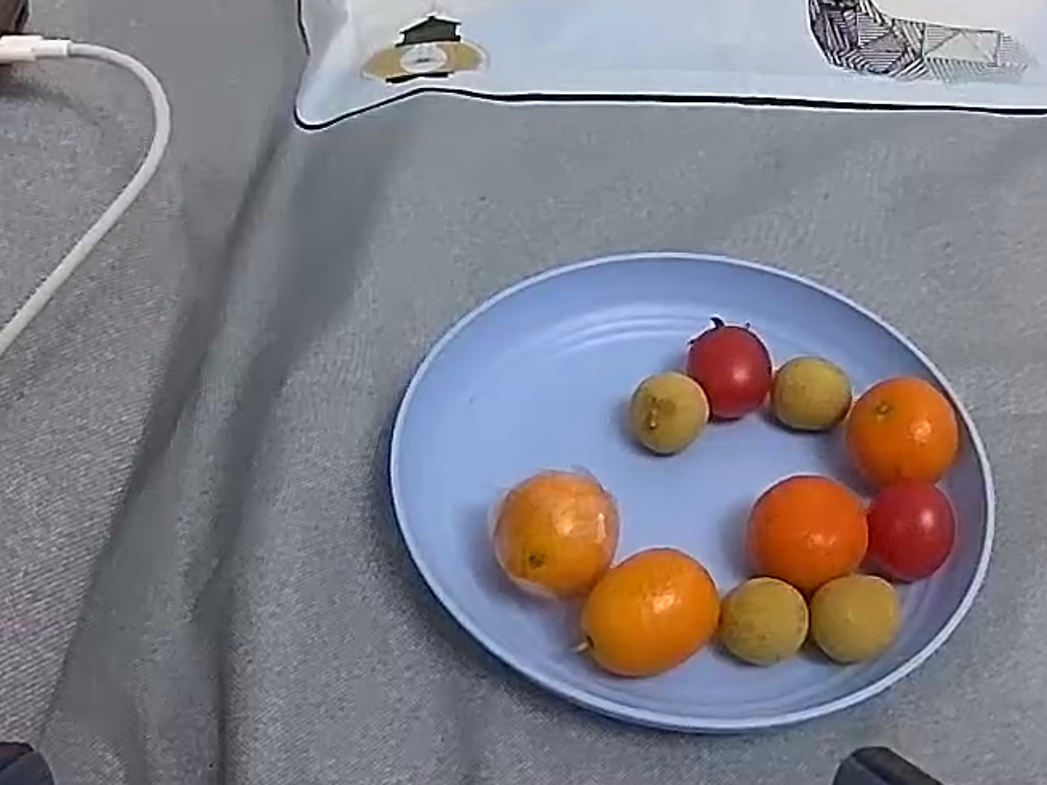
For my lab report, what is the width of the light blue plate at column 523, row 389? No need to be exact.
around 20 centimeters
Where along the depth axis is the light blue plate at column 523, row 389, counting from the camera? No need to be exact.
around 42 centimeters
